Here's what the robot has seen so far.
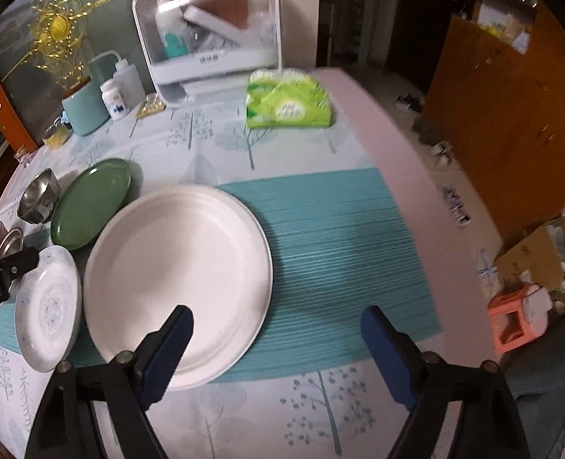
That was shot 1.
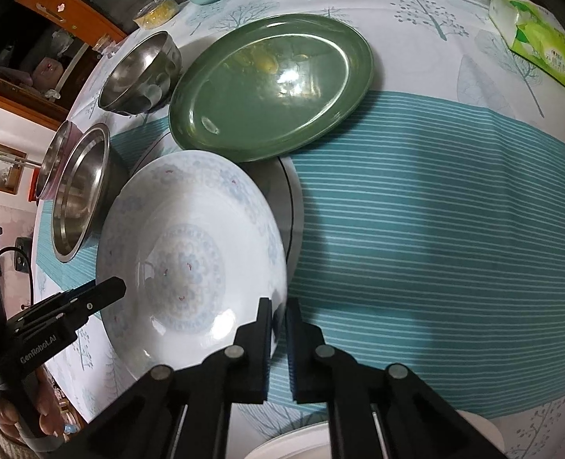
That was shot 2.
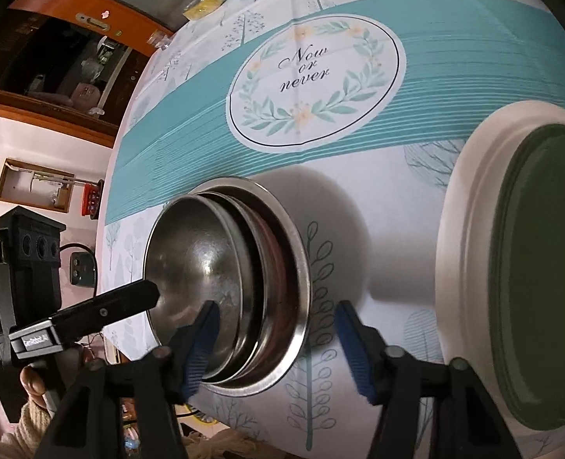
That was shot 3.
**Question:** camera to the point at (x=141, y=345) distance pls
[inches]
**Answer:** 11.1in

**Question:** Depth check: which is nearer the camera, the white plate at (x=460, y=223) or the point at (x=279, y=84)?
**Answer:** the white plate at (x=460, y=223)

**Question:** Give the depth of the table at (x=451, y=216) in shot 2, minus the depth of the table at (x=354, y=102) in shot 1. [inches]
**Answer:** -11.5in

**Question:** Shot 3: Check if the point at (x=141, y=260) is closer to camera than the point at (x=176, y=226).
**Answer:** no

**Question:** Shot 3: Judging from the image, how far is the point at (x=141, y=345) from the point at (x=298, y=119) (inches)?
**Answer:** 14.3in

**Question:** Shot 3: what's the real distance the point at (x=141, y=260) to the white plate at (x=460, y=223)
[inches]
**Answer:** 14.2in

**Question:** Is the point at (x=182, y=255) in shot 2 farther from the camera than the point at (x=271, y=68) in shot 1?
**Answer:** no

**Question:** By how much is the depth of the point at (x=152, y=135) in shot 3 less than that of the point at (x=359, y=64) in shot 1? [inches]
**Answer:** 77.1in

